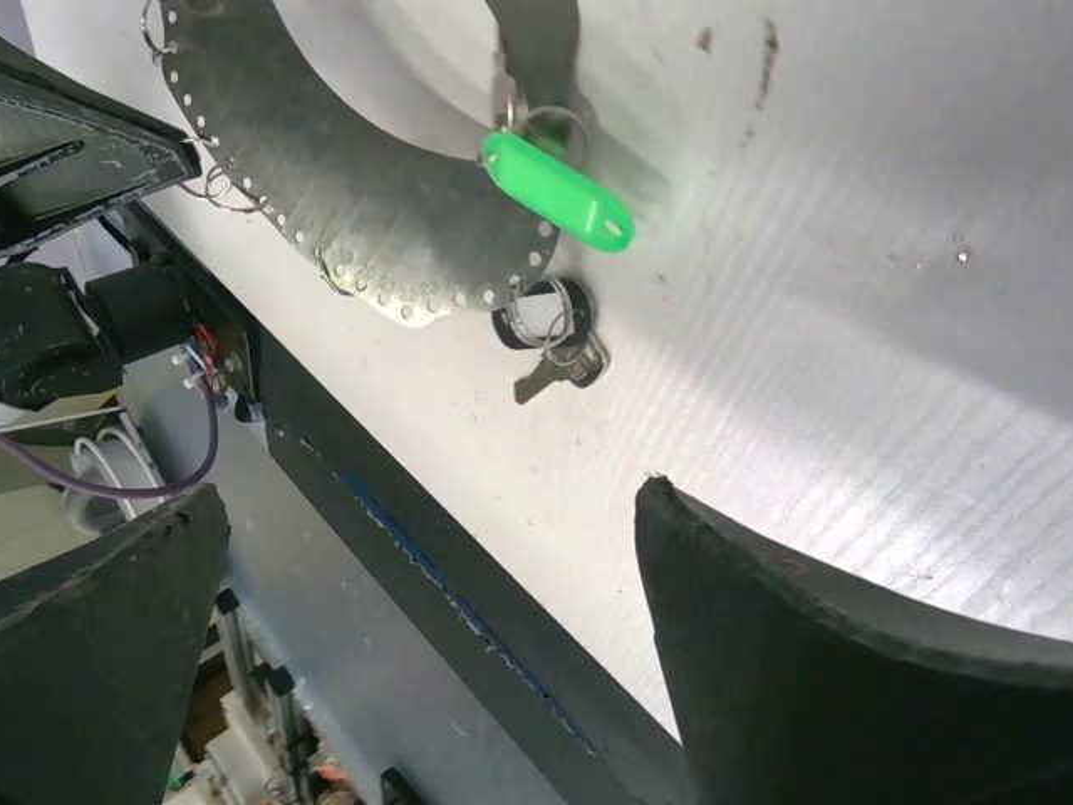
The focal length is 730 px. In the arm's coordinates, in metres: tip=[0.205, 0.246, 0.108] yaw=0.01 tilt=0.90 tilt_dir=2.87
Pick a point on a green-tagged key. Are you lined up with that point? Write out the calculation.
Green-tagged key: at (545, 185)
Spot straight below the gripper: (701, 335)
Error right in the image ≈ -0.038 m
Error up in the image ≈ 0.037 m
Image right, in the arm's axes = (cos(yaw), sin(yaw)) = (cos(0.01), sin(0.01)) = (1.000, 0.010)
Image up, in the arm's axes = (-sin(yaw), cos(yaw)) = (-0.010, 1.000)
Move = error right * image right + error up * image up = -0.038 * (1.000, 0.010) + 0.037 * (-0.010, 1.000) = (-0.038, 0.037) m
Goal = tip + move = (0.205, 0.246) + (-0.038, 0.037) = (0.167, 0.283) m
Distance to move = sqrt((-0.038)^2 + 0.037^2) = 0.053 m
Lined up (within 0.02 m)? 0.053 >= 0.02, so no
